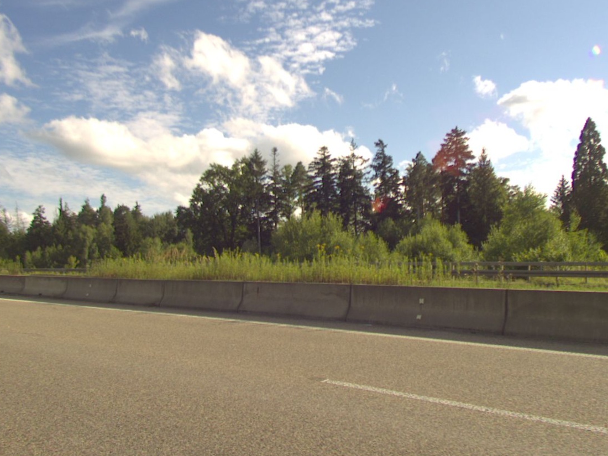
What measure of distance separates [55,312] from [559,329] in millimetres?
13366

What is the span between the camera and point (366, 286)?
12.1 meters

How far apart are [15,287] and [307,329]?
17700 millimetres

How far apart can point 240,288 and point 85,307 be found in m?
6.40

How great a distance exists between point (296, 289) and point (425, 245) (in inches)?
1465

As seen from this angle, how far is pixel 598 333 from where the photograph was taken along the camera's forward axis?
29.5 feet

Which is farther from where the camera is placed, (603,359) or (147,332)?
(147,332)

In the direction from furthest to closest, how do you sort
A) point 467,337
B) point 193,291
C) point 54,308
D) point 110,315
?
point 54,308 > point 193,291 > point 110,315 > point 467,337

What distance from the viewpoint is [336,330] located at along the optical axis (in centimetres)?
1094

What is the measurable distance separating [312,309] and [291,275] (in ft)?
6.77

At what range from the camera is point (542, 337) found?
9.47 m

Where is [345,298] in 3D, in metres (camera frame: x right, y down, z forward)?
(0.95, 1.56, 12.41)

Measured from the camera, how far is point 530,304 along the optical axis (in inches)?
387

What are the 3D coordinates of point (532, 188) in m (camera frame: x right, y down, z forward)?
(15.88, -2.66, 38.92)

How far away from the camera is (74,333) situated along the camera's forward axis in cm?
1118

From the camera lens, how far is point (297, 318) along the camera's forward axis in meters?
13.0

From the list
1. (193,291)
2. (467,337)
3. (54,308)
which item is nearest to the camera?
(467,337)

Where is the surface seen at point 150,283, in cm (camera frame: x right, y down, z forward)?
(-487, 170, 1731)

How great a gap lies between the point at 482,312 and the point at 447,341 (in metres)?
1.36

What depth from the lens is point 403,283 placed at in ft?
39.4

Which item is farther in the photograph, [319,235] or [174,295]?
[319,235]

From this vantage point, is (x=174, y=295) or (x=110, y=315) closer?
(x=110, y=315)

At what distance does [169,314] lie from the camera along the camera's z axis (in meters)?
14.8
